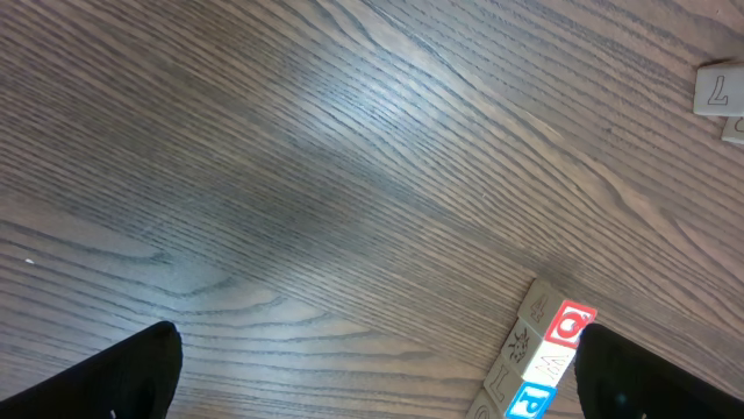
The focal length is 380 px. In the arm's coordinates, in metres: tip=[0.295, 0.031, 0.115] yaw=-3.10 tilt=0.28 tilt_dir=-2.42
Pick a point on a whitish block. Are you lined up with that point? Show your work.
Whitish block: pixel (719, 85)
Going straight down, the gripper lands at: (323, 209)
Gap right in the image: about 0.242 m
Gap up in the image: about 0.070 m
Image right, in the arm's axes = (cos(yaw), sin(yaw)) = (cos(-3.10), sin(-3.10)) = (-0.999, -0.042)
Image up, in the arm's axes = (-sin(yaw), cos(yaw)) = (0.042, -0.999)
Move = gap right * image right + gap up * image up = 0.242 * (-0.999, -0.042) + 0.070 * (0.042, -0.999) = (-0.239, -0.080) m
Goal = tip + move = (0.295, 0.031) + (-0.239, -0.080) = (0.056, -0.049) m
Length of the move = sqrt((-0.239)^2 + (-0.080)^2) = 0.252 m
Lined up (within 0.02 m)? 0.252 >= 0.02, so no
